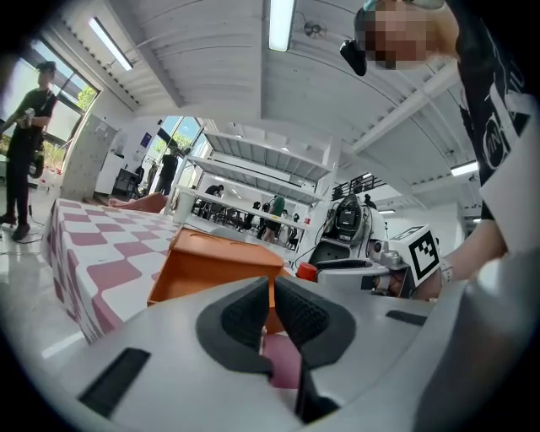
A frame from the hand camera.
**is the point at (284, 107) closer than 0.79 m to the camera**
no

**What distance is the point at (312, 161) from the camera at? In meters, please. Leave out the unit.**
1.58

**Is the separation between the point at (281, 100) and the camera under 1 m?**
no

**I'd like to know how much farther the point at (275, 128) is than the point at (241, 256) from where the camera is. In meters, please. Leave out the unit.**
1.89

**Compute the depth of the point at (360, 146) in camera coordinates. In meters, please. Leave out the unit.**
1.85

